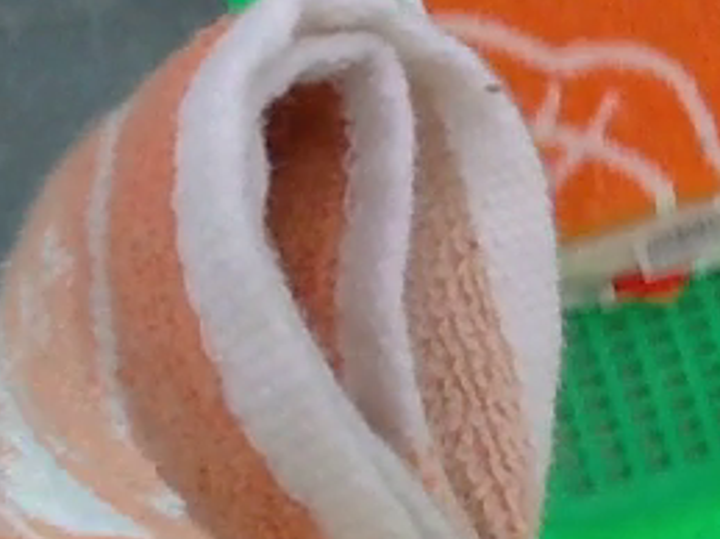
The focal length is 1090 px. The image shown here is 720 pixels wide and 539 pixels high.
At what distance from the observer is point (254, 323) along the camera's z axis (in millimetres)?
70

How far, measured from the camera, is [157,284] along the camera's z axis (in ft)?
0.238

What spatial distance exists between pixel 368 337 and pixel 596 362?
0.238 meters

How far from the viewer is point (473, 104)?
0.082m

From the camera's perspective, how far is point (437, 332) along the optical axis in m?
0.079

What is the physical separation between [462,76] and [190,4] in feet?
0.858

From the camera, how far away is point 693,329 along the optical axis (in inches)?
12.18

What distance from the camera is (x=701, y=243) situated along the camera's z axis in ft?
0.953

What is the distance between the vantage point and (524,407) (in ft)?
0.265

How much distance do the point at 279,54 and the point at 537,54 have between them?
22.0cm

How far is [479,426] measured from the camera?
79 millimetres

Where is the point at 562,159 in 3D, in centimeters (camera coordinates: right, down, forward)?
(5.3, -2.8, 27.7)

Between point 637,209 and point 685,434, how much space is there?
70mm

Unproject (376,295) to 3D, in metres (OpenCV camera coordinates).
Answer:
(0.001, 0.002, 0.077)

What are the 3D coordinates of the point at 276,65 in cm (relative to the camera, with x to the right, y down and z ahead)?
(-0.6, -1.4, 7.6)

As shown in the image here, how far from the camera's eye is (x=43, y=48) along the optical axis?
322 mm
